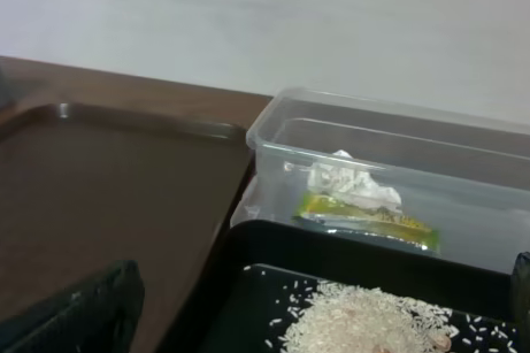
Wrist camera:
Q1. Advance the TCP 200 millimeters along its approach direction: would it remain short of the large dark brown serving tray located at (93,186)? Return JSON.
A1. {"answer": true}

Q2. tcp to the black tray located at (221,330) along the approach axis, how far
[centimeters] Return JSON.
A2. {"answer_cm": 11.1}

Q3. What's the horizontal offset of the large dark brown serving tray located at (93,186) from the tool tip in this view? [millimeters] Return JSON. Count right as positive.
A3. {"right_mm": -231}

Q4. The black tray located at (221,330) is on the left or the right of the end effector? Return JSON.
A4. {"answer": "left"}

